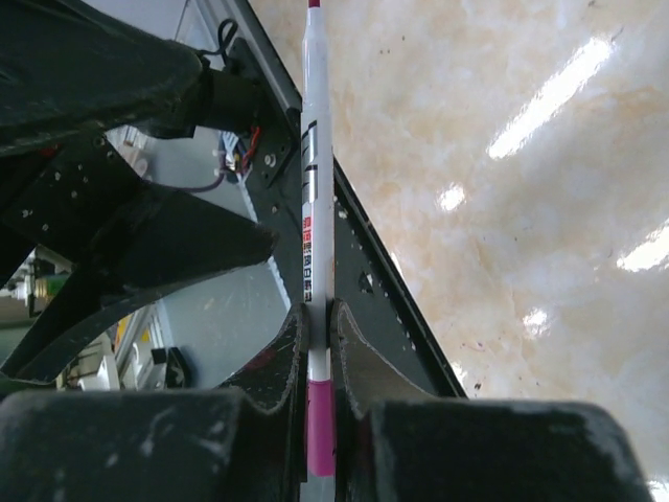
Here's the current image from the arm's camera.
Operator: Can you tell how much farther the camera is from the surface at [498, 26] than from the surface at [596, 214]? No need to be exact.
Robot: ~4 cm.
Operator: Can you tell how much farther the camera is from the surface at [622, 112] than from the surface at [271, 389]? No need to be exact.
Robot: ~13 cm.
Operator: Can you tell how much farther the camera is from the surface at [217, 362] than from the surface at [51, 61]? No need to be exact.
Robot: ~47 cm.
